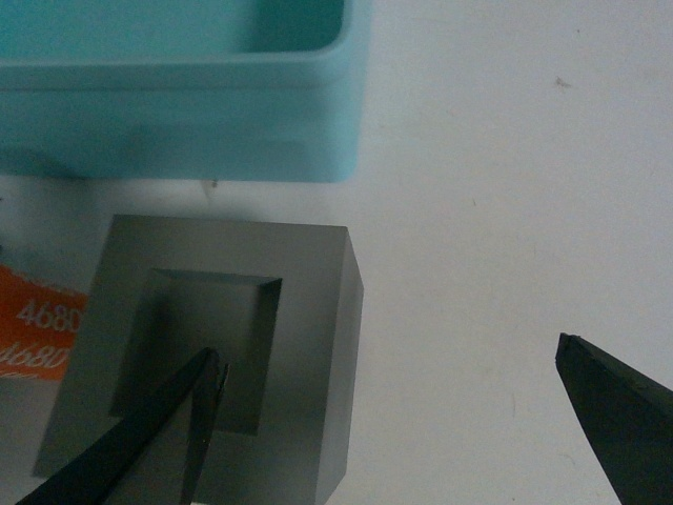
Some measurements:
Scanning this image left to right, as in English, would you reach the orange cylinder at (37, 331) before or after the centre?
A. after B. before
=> B. before
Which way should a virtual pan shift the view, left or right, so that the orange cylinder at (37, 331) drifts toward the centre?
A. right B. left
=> B. left
